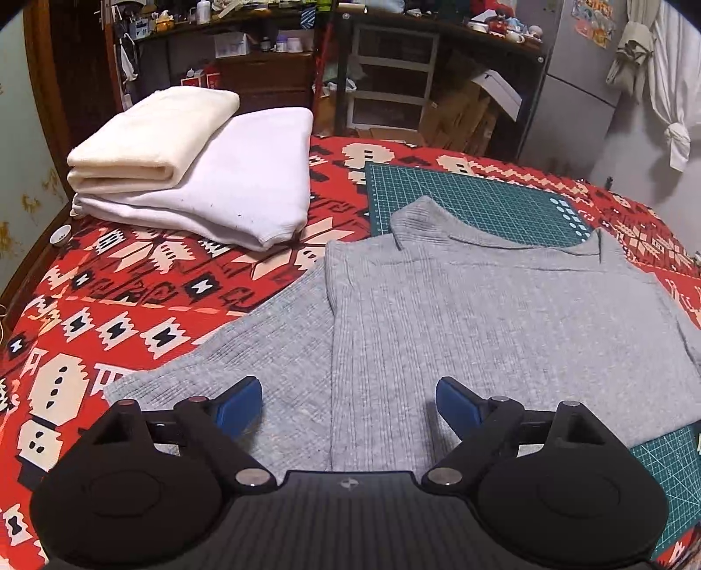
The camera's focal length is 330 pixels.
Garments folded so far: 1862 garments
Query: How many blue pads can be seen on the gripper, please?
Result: Two blue pads.
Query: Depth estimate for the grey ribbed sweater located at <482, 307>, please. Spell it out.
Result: Nine inches.
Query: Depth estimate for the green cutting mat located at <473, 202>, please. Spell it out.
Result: Thirteen inches.
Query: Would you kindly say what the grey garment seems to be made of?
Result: It seems to be made of a soft, ribbed knit fabric.
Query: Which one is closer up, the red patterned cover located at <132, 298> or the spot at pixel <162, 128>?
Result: The red patterned cover located at <132, 298>.
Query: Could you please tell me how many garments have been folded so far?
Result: 1862 garments.
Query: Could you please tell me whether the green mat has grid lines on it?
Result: Yes, it does.
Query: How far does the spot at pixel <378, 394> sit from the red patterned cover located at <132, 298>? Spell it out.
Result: Eight inches.
